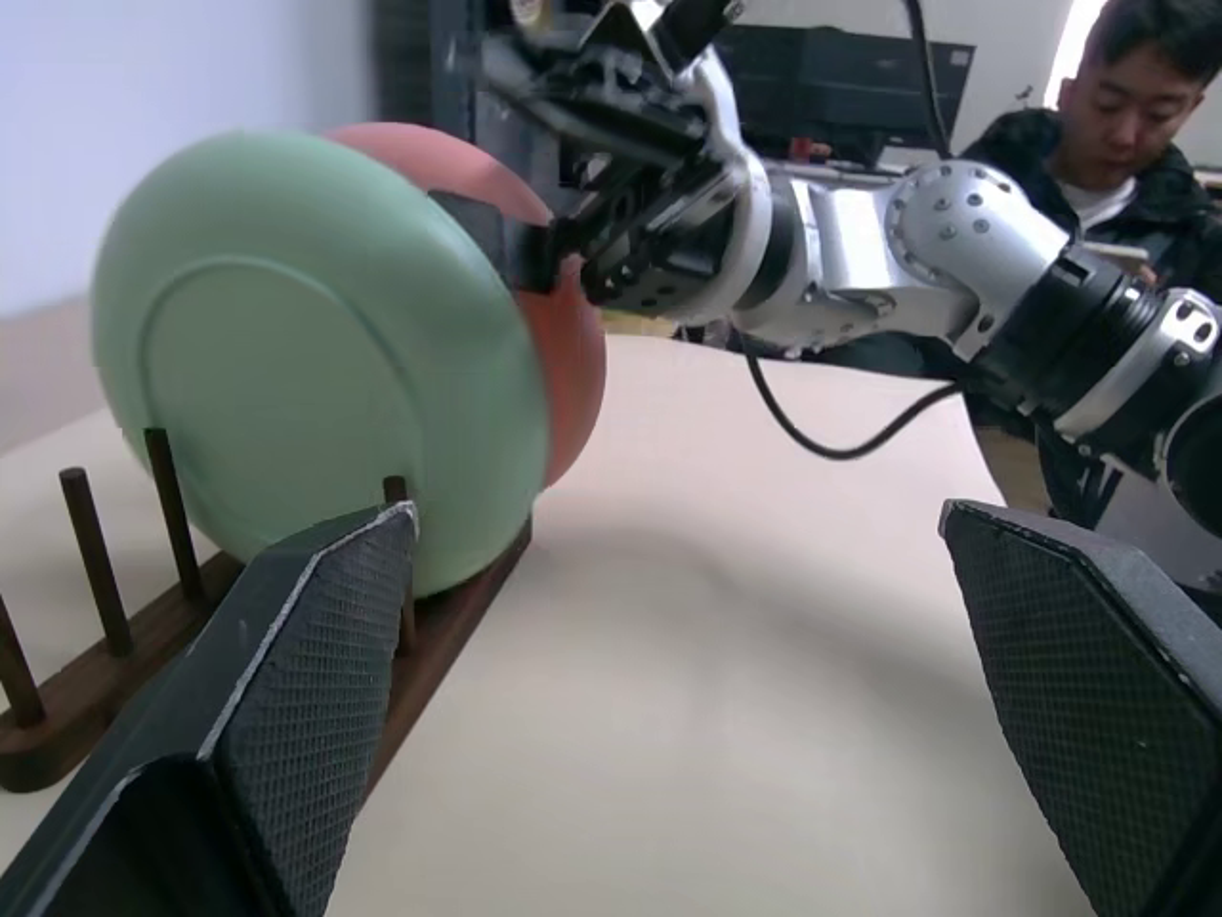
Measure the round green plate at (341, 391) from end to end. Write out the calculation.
Physical span: about 17.9 cm
Opposite edges: (159, 170), (484, 565)
Span in pixels = sqrt((484 - 159)^2 + (565 - 170)^2) = 512 px
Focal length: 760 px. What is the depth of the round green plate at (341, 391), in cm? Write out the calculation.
Distance = focal length * physical span / span in pixels = 760 * 17.9 / 512 = 26.6 cm
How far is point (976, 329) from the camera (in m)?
0.298
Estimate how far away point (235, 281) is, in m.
0.249
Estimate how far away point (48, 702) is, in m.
0.266
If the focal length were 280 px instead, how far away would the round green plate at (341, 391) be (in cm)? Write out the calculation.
Distance = focal length * physical span / span in pixels = 280 * 17.9 / 512 = 9.8 cm
